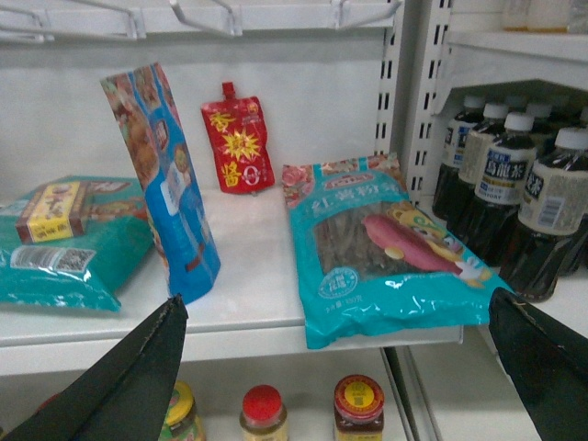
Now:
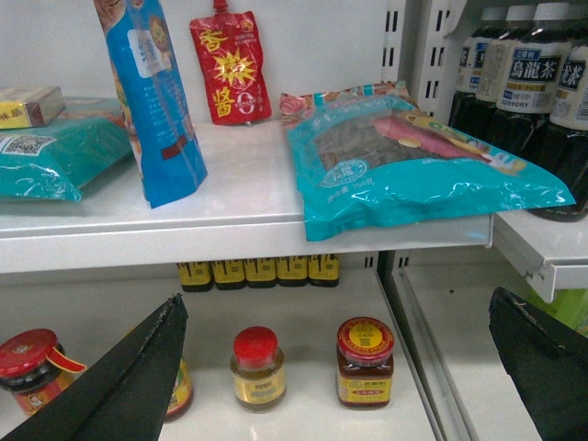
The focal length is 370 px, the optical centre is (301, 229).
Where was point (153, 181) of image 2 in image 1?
[178, 289]
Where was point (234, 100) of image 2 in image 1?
[241, 173]
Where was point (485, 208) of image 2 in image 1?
[454, 321]
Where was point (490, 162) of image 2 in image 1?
[461, 272]
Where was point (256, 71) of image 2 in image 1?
[261, 146]
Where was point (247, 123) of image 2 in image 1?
[253, 193]
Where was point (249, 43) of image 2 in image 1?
[254, 123]
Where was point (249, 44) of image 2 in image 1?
[254, 124]
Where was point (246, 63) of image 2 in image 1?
[252, 140]
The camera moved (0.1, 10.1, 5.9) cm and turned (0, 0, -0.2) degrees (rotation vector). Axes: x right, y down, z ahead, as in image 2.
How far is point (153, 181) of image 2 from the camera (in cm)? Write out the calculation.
In image 1: (178, 289)
Lens distortion: small
Without the rotation = (178, 289) rotated by (0, 0, 0.2) degrees = (178, 289)
Parallax in y = 289 - 181 = 108 px
Pixels from centre = 289 - 229 = 60 px
Depth = (focal length * move down - pixels from centre * move ahead) / parallax = (370 * 10.1 - 60 * 5.9) / 108 = (3737 - 354) / 108 = 3383 / 108 = 31.3 cm
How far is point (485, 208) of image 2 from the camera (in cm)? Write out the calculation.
In image 1: (454, 321)
Lens distortion: small
Without the rotation = (454, 321) rotated by (0, 0, 0.2) degrees = (454, 322)
Parallax in y = 322 - 208 = 114 px
Pixels from centre = 322 - 229 = 93 px
Depth = (focal length * move down - pixels from centre * move ahead) / parallax = (370 * 10.1 - 93 * 5.9) / 114 = (3737 - 548.7) / 114 = 3188.3 / 114 = 28.0 cm
